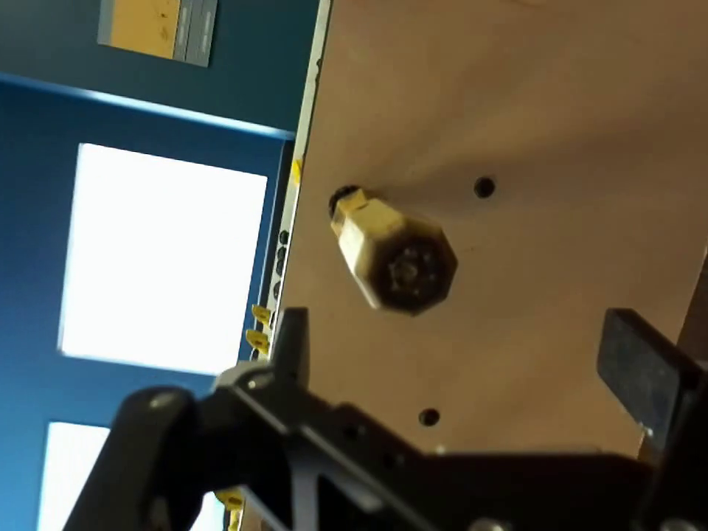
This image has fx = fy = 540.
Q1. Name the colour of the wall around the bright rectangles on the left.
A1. The wall is blue.

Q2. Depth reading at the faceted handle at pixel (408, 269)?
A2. 0.18 m.

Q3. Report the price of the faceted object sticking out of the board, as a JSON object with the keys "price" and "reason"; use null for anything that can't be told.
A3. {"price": null, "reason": "The photo doesn't show what the object costs."}

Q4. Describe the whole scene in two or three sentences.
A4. A faceted object with a dark end stands out from a flat board that has a few round holes in it. Black gripper parts reach in along the bottom and right of the view. To the left, beyond the edge of the board, are a wall and bright white rectangular areas.

